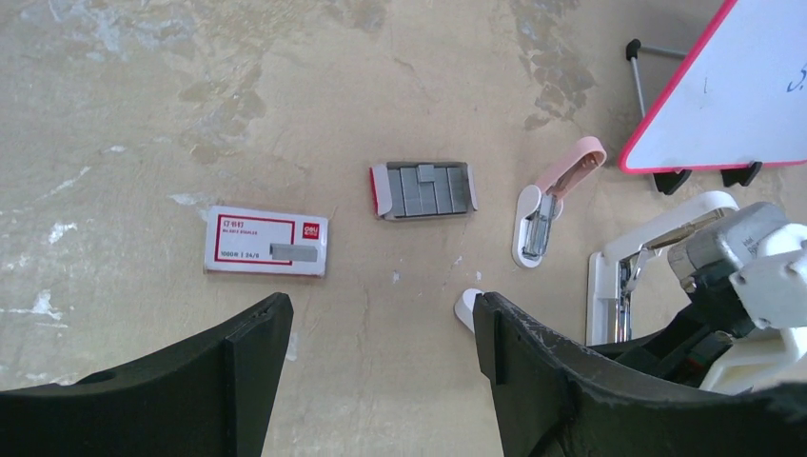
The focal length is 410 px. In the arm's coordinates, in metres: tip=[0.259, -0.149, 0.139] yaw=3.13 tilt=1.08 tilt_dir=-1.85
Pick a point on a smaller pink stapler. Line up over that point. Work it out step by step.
Smaller pink stapler: pixel (539, 208)
Spot straight below the gripper: (308, 304)
Error right in the picture ≈ 0.176 m
Error up in the picture ≈ 0.076 m
Picture right, in the arm's axes = (cos(yaw), sin(yaw)) = (cos(3.13), sin(3.13)) = (-1.000, 0.012)
Picture up, in the arm's axes = (-sin(yaw), cos(yaw)) = (-0.012, -1.000)
Move = error right * picture right + error up * picture up = 0.176 * (-1.000, 0.012) + 0.076 * (-0.012, -1.000) = (-0.177, -0.074) m
Goal = tip + move = (0.259, -0.149) + (-0.177, -0.074) = (0.082, -0.223) m
Length of the move = sqrt((-0.177)^2 + (-0.074)^2) = 0.192 m
Lined up to begin with (within 0.02 m)? 0.192 >= 0.02, so no
